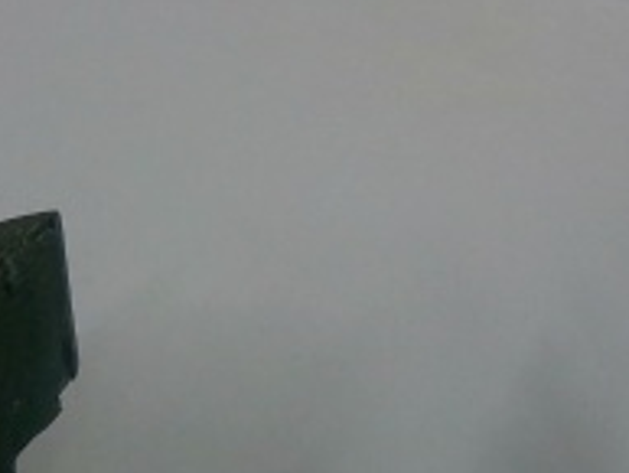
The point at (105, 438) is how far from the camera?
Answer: About 14 cm
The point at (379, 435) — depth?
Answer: About 14 cm
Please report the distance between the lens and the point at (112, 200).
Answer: About 18 cm
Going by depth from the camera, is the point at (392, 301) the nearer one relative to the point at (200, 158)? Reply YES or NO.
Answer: YES
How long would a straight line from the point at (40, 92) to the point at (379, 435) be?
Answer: About 13 cm
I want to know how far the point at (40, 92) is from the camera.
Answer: About 20 cm
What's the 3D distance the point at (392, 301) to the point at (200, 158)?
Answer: About 6 cm
